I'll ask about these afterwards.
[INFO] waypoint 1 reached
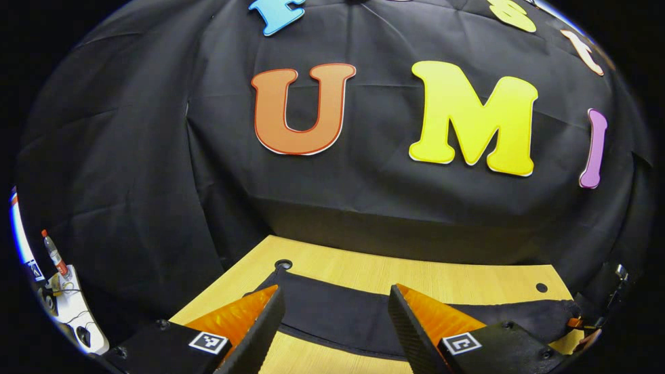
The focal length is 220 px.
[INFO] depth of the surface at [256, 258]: 62 centimetres
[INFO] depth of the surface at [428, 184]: 47 centimetres
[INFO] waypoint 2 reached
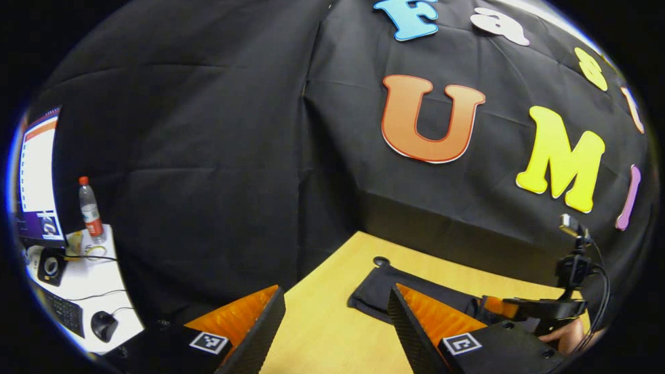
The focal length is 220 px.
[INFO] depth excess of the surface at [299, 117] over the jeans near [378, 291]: 21 centimetres
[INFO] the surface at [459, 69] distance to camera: 46 centimetres
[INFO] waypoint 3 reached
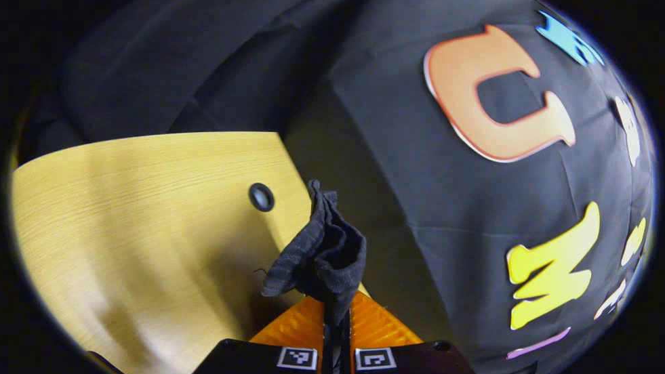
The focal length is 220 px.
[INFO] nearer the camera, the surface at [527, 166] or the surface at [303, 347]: The surface at [303, 347]
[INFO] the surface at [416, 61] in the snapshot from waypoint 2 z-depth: 52 centimetres
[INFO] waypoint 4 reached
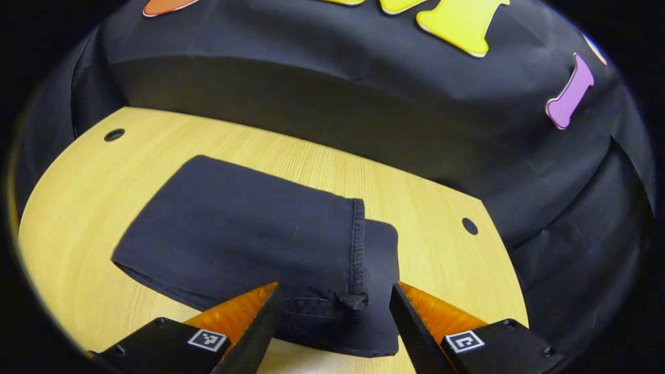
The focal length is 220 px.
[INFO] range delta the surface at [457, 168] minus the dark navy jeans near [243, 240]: 22 centimetres
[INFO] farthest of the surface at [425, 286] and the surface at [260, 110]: The surface at [260, 110]
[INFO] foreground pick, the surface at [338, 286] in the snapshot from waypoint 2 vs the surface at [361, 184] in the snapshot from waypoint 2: The surface at [338, 286] in the snapshot from waypoint 2
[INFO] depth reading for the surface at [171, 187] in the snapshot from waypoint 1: 58 centimetres
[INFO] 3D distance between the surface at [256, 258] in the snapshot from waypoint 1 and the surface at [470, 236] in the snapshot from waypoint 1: 63 centimetres
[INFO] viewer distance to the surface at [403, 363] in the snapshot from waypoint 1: 26 centimetres
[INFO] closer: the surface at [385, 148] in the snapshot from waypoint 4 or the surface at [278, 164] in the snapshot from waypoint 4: The surface at [278, 164] in the snapshot from waypoint 4
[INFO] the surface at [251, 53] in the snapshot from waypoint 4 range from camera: 30 centimetres
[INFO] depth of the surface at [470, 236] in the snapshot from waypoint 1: 48 centimetres
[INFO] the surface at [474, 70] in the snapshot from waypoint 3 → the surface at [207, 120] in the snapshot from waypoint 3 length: 64 centimetres
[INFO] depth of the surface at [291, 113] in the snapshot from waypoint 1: 54 centimetres
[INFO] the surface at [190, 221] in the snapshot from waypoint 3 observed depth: 25 centimetres
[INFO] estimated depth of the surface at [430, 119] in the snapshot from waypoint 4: 36 centimetres
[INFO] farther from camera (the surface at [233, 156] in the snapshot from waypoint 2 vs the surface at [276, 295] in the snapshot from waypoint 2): The surface at [233, 156] in the snapshot from waypoint 2
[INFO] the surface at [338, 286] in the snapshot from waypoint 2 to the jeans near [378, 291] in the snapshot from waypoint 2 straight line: 10 centimetres
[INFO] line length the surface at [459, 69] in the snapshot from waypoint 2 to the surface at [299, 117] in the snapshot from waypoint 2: 53 centimetres
